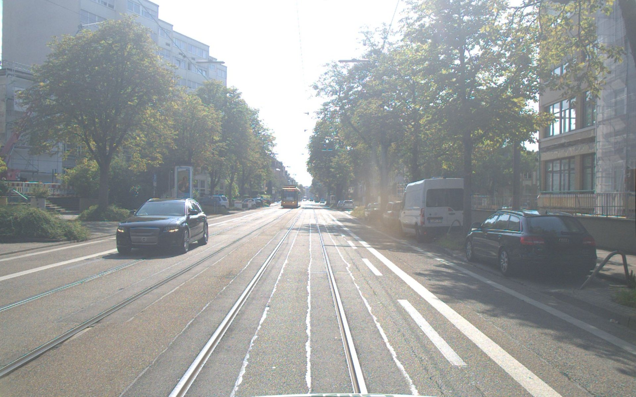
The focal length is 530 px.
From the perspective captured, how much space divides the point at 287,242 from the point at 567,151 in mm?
27460

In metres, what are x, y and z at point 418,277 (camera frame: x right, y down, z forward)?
(1.91, 1.56, 10.67)

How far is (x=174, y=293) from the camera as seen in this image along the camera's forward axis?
827 centimetres

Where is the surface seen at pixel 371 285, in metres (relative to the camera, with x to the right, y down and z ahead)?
(0.87, 1.53, 9.56)

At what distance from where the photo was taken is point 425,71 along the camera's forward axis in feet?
60.5

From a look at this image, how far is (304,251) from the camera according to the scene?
51.2 feet

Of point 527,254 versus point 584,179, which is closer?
point 527,254

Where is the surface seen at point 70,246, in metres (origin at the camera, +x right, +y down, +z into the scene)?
(-7.82, 1.52, 16.56)

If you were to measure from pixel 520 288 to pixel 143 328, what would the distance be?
708cm

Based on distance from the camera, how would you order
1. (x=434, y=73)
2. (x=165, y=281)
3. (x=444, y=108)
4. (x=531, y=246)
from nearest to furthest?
(x=165, y=281) → (x=531, y=246) → (x=444, y=108) → (x=434, y=73)

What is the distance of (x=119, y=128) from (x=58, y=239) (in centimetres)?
1197

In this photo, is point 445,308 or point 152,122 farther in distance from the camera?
point 152,122

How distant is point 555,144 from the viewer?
40.5 metres

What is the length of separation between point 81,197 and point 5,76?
11.9 metres

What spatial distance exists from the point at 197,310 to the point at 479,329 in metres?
3.64

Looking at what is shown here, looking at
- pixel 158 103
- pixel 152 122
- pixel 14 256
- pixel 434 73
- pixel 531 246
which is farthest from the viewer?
pixel 152 122

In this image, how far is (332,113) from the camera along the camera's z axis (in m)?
40.3

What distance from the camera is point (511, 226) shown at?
12.2 meters

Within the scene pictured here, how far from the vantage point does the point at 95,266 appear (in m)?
11.8

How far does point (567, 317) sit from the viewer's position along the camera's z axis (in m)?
7.46

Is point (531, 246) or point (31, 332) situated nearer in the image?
point (31, 332)

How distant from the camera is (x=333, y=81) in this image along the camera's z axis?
38801mm

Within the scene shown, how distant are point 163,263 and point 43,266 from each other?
8.18 feet
